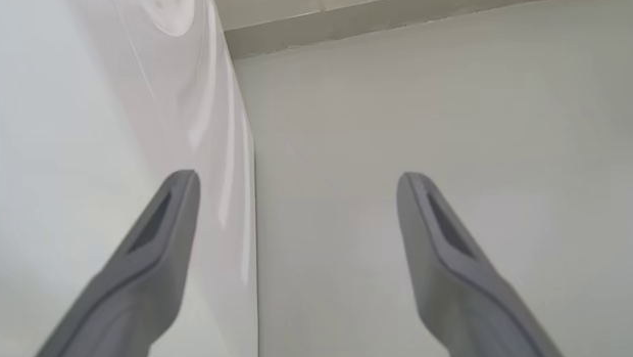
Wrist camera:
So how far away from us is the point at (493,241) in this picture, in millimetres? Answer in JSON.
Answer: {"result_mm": 633}
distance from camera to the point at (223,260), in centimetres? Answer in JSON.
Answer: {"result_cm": 45.5}
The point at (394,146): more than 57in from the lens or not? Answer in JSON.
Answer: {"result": false}
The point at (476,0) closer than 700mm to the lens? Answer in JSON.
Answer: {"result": false}
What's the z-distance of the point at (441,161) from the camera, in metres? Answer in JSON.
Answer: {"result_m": 0.755}
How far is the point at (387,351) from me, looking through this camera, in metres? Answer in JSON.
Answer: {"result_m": 0.548}
